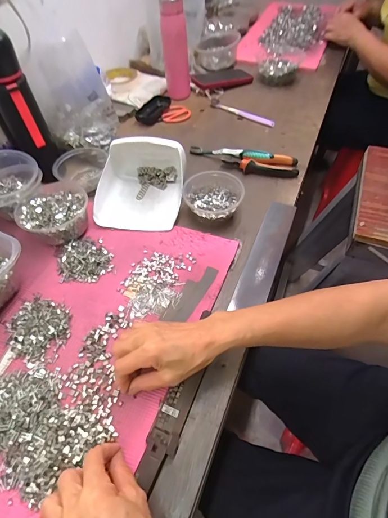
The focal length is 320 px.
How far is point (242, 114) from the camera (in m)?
0.785
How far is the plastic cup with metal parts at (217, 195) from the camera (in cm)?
56.8
